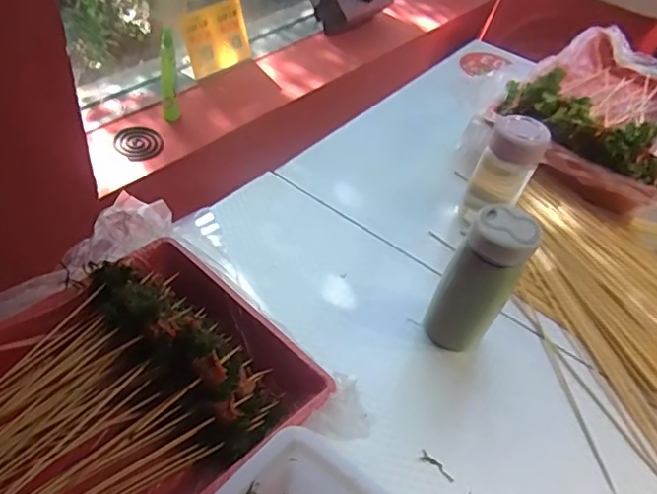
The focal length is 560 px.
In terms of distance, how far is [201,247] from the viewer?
1.967 feet

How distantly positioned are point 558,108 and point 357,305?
0.390 meters

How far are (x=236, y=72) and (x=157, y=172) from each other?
0.422 meters

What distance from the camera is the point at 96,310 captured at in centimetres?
50.1

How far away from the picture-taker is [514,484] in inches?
20.70

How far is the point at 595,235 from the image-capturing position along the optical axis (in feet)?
2.542

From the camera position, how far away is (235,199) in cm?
74.0

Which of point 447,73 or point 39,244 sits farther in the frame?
point 447,73

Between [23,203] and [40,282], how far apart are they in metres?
0.252

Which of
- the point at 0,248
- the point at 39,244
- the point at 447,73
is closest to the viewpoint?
the point at 0,248

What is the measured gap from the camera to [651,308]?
0.685m

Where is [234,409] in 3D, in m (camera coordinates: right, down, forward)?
(-0.079, 0.136, 0.447)

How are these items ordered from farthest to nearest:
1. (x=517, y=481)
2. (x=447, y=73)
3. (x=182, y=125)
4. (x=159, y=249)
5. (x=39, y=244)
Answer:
(x=182, y=125)
(x=447, y=73)
(x=39, y=244)
(x=159, y=249)
(x=517, y=481)

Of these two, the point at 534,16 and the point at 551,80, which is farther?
the point at 534,16

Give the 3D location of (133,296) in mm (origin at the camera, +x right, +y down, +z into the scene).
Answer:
(-167, 42, 454)

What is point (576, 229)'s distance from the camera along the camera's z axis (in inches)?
30.51

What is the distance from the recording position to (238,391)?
461 mm

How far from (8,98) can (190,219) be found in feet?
0.812

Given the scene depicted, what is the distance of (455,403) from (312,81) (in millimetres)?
1077

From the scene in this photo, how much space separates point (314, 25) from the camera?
66.39 inches

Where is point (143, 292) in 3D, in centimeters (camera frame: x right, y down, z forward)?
(-15.9, 3.9, 45.5)

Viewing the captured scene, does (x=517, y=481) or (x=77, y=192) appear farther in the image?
(x=77, y=192)

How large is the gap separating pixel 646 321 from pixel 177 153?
3.056 ft
